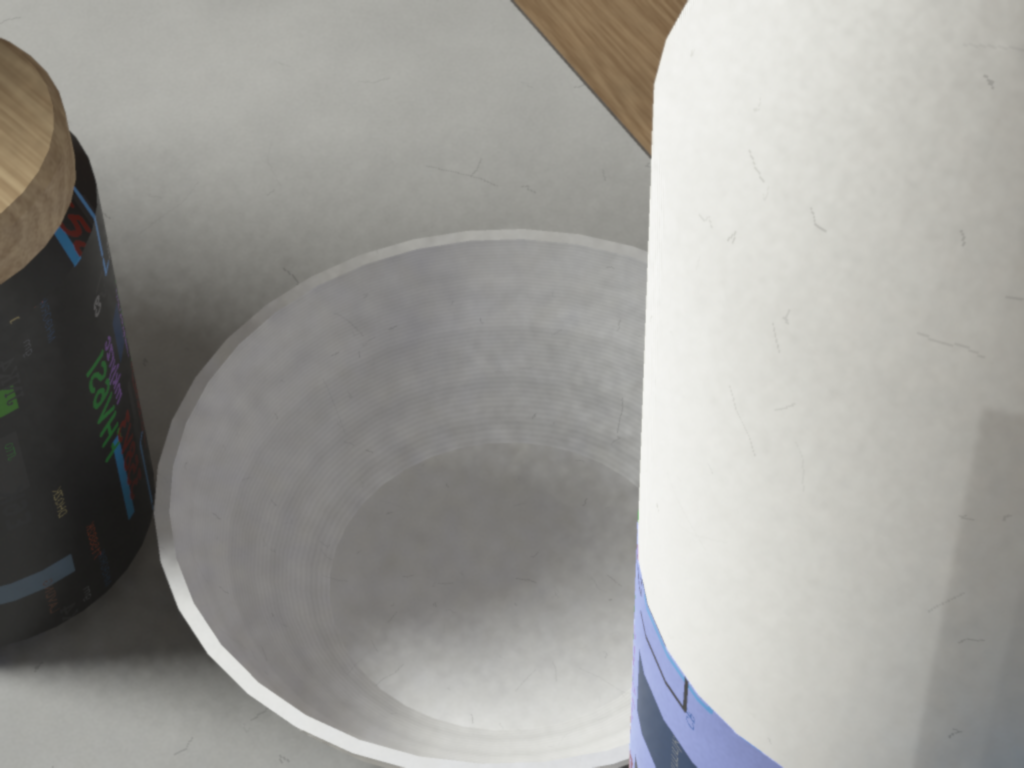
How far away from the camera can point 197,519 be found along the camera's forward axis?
0.498m

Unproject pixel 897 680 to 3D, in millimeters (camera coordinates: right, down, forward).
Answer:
(44, 34, 286)

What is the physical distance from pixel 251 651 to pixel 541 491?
0.264 feet

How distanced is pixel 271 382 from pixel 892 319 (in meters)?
0.290

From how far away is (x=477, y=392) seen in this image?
0.543 m

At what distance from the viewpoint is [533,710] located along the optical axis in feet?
1.629

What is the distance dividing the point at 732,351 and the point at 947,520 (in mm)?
29

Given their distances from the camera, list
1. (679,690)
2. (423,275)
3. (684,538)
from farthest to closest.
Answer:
1. (423,275)
2. (679,690)
3. (684,538)

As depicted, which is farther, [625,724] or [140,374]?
[140,374]

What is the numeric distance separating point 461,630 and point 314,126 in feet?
0.522

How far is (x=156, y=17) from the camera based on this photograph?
0.642m

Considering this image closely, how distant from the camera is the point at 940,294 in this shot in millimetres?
245

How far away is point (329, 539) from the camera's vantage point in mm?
524

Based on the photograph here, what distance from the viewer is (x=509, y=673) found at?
0.503 m

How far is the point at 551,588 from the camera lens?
51.6 centimetres

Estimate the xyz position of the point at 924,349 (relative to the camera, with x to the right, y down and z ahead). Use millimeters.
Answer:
(41, -3, 248)

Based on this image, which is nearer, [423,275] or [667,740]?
[667,740]
